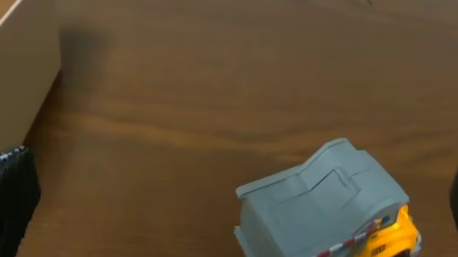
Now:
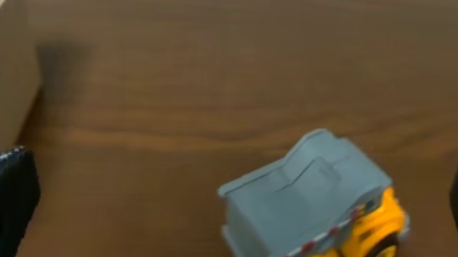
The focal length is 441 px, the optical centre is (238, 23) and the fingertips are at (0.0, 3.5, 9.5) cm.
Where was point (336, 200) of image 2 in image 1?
[353, 212]
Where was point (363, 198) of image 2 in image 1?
[381, 212]
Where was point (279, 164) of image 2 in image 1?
[298, 170]
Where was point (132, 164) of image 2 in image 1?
[147, 156]
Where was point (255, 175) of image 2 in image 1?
[273, 178]
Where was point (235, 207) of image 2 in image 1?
[251, 209]
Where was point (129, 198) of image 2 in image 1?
[143, 190]
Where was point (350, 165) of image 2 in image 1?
[369, 178]
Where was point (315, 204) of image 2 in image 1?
[332, 214]
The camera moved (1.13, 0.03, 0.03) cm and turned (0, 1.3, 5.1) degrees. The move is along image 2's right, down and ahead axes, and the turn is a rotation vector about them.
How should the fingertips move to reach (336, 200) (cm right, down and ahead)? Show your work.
In image 1: (353, 212)
Lens distortion: small
Corrected for the turn = (353, 212) rotated by (0, -1.3, -5.1) degrees = (359, 200)
Shift in x = 359 - 336 = 23 px
Pixels from centre = 359 - 238 = 121 px
Depth = (focal length * move right - pixels from centre * move ahead) / shift = (441 * 1.13 - 121 * 0.03) / 23 = (498.33 - 3.63) / 23 = 494.7 / 23 = 21.5 cm
Right of the camera = (x - centre x) * depth / focal length = (336 - 238) * 21.5 / 441 = 4.8 cm
Down from the camera = (y - centre y) * depth / focal length = (200 - 23) * 21.5 / 441 = 8.6 cm
From the fingertips = (right, down, depth) - fingertips = (4.8, 8.6, 21.5) - (0.0, 3.5, 9.5) = (4.8, 5.1, 12.0) cm
Between the fingers? no
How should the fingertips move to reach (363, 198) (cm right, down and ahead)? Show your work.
In image 1: (381, 212)
Lens distortion: small
Corrected for the turn = (381, 212) rotated by (0, -1.3, -5.1) degrees = (386, 198)
Shift in x = 386 - 363 = 23 px
Pixels from centre = 386 - 238 = 148 px
Depth = (focal length * move right - pixels from centre * move ahead) / shift = (441 * 1.13 - 148 * 0.03) / 23 = (498.33 - 4.44) / 23 = 493.89 / 23 = 21.5 cm
Right of the camera = (x - centre x) * depth / focal length = (363 - 238) * 21.5 / 441 = 6.1 cm
Down from the camera = (y - centre y) * depth / focal length = (198 - 23) * 21.5 / 441 = 8.5 cm
From the fingertips = (right, down, depth) - fingertips = (6.1, 8.5, 21.5) - (0.0, 3.5, 9.5) = (6.1, 5.0, 12.0) cm
Between the fingers? no
